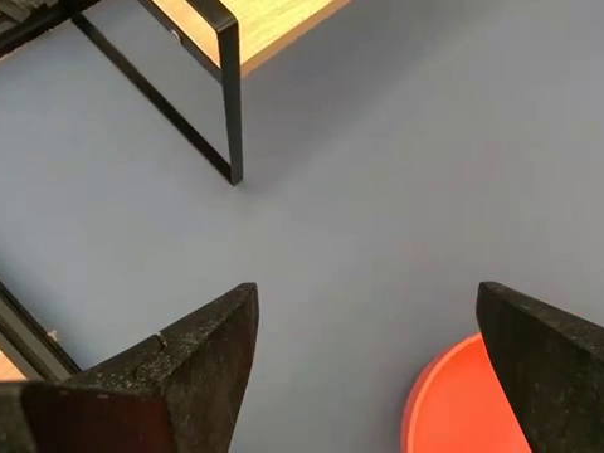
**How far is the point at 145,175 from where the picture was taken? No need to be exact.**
about 13 inches

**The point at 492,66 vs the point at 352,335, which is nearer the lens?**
the point at 352,335

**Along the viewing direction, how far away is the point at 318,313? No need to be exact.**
about 13 inches

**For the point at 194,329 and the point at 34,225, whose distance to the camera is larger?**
the point at 34,225

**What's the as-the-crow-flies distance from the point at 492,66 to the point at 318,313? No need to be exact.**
about 12 inches

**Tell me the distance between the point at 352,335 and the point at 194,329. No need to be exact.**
about 10 inches

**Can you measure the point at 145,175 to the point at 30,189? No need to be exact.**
about 3 inches

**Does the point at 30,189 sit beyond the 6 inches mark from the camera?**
yep

